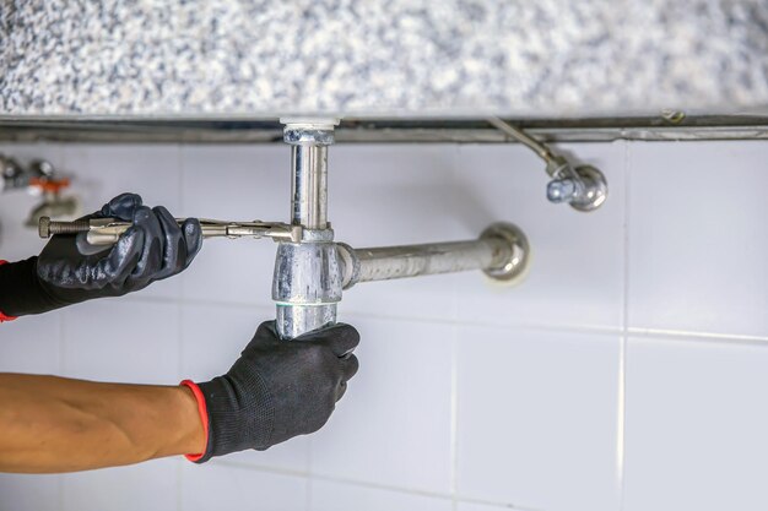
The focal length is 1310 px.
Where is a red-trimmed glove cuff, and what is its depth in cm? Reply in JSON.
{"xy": [201, 417], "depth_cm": 111.8}
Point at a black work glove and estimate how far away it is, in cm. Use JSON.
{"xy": [276, 390], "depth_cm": 111.7}
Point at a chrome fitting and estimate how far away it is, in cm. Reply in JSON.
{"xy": [306, 287], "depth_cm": 105.7}
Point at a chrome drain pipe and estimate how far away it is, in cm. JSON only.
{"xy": [349, 266], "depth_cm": 108.8}
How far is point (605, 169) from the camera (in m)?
1.415
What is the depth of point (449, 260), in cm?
124.2
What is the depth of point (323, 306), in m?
1.079
